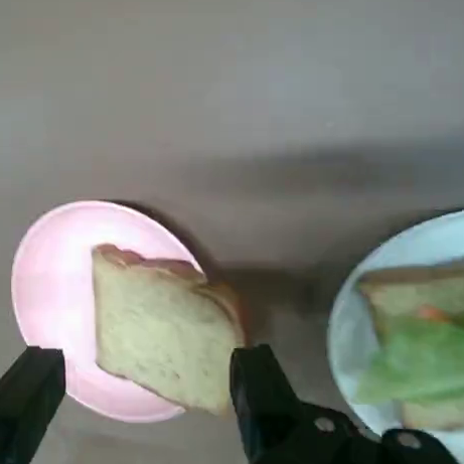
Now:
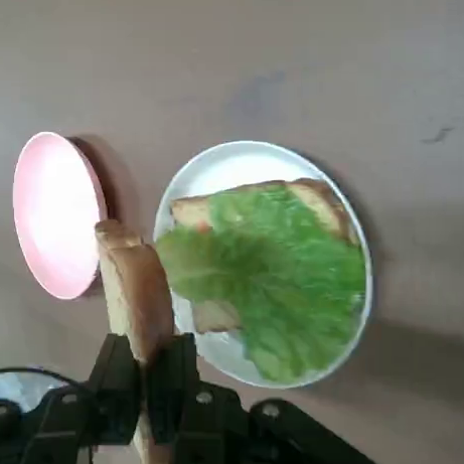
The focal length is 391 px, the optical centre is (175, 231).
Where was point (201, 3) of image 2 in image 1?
[381, 28]
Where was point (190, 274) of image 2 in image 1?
[451, 382]
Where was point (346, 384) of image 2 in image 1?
out of view
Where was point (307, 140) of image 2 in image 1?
out of view
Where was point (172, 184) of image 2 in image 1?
[364, 264]
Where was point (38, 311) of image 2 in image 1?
[56, 430]
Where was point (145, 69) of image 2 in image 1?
[271, 111]
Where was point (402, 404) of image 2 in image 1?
out of view
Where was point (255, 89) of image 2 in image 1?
out of view
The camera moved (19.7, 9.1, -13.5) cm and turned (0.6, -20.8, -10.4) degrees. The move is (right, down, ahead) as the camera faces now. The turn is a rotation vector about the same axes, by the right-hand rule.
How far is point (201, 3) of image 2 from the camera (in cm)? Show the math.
Same point in image 1: (381, 28)
Lens distortion: small
Corrected for the turn = (381, 28) rotated by (-0.6, 20.8, 10.4) degrees = (668, 31)
Disparity in x = 668 - 201 = 467 px
Pixels from centre = 668 - 175 = 493 px
Depth = (focal length · move right - pixels from centre · move ahead) / disparity = (391 · 19.7 - 493 · (-13.5)) / 467 = (7702.7 - (-6655.5)) / 467 = 14358.2 / 467 = 30.7 cm
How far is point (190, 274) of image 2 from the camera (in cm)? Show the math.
Same point in image 1: (451, 382)
Lens distortion: small
Corrected for the turn = (451, 382) rotated by (-0.6, 20.8, 10.4) degrees = (700, 539)
Disparity in x = 700 - 190 = 510 px
Pixels from centre = 700 - 175 = 525 px
Depth = (focal length · move right - pixels from centre · move ahead) / disparity = (391 · 19.7 - 525 · (-13.5)) / 510 = (7702.7 - (-7087.5)) / 510 = 14790.2 / 510 = 29.0 cm
